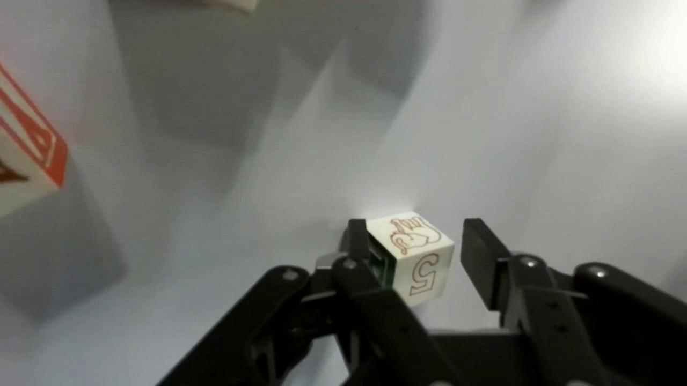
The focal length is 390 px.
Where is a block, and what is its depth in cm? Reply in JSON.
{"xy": [411, 247], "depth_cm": 15.2}
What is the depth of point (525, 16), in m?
0.17
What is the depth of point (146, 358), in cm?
15.4
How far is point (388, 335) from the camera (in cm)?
8.6
